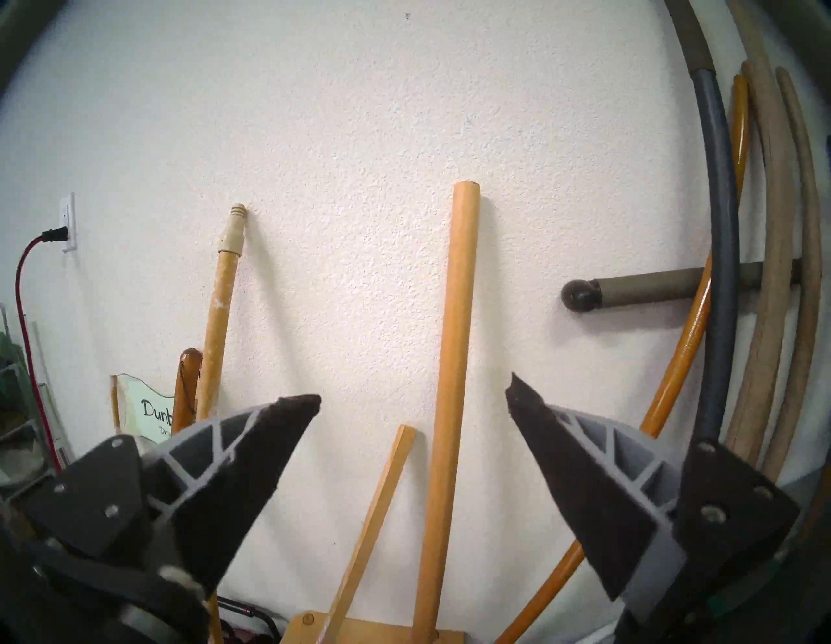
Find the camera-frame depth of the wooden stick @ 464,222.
around 341 mm

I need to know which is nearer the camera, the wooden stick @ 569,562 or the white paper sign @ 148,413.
the wooden stick

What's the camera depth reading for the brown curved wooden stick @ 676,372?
around 295 mm

